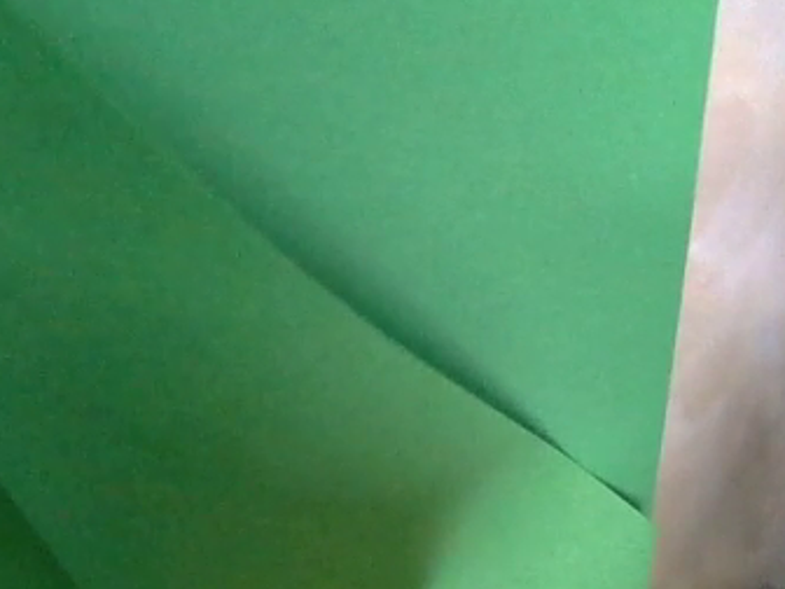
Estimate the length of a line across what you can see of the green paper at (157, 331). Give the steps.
Actual size ≈ 2.3 cm
Opposite edges: (15, 500), (249, 224)
Size in pixels = sqrt((249 - 15)^2 + (500 - 224)^2) = 362 px
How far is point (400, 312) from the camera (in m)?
0.075
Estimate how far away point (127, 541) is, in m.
0.065
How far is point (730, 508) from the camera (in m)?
0.130
